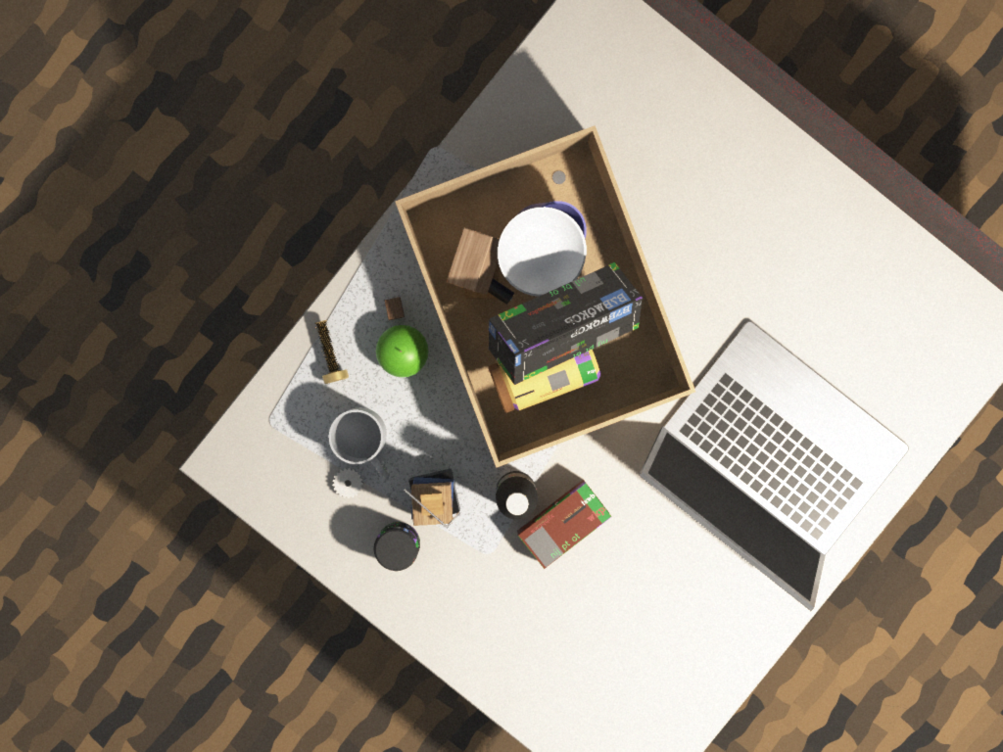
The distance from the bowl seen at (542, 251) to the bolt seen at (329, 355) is 0.36 metres.
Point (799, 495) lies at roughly 3.01 metres from the camera.
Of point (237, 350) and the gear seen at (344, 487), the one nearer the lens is the gear seen at (344, 487).
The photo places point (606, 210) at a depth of 3.01 metres.
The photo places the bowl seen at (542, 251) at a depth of 2.90 metres.
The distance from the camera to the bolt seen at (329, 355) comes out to 2.99 metres.
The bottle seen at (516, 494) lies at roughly 2.79 metres from the camera.
